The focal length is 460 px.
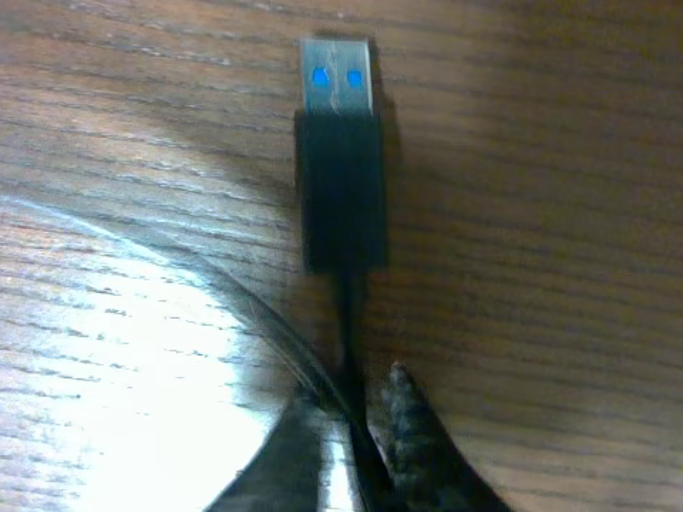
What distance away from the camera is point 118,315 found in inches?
3.72

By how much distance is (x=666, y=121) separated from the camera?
84 mm

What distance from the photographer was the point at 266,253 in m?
0.091

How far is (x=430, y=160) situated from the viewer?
0.087 metres

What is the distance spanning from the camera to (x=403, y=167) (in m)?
0.087

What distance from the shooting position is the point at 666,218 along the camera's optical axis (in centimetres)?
8.8

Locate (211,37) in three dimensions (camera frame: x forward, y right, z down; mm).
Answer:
(83, -23, -39)

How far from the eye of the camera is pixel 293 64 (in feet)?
0.274

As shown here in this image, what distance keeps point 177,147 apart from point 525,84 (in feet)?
0.215

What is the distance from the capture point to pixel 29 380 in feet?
0.321

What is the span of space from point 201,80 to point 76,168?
29 millimetres

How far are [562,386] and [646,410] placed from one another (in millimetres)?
20

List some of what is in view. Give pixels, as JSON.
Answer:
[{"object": "black cable", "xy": [353, 305]}]

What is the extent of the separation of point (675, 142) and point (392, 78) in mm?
55

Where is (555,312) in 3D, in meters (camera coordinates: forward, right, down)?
(0.093, 0.044, 0.011)
